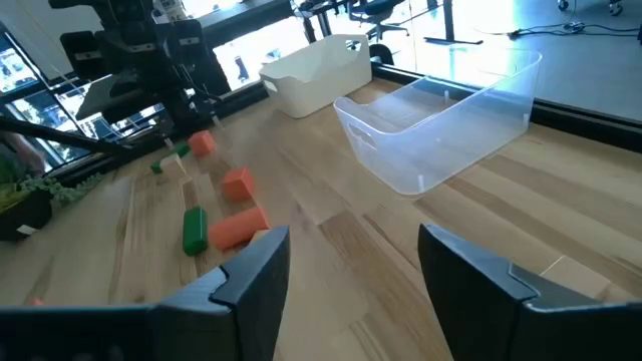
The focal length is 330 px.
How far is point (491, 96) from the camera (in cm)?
31.8
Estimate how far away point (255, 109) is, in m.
0.714
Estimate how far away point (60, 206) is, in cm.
59.9
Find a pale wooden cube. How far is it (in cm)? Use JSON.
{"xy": [173, 168], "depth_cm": 56.3}
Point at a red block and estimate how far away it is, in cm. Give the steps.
Position in the image: (202, 141)
Endpoints: (190, 148), (213, 139)
Span in the image = √((213 − 190)² + (148 − 139)²) = 25 px
Actual span ≈ 4.3 cm
Depth = focal length × actual span ÷ span in the image = 330 × 4.3 ÷ 25 = 56.8 cm
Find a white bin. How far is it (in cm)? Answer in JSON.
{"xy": [319, 84], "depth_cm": 58.8}
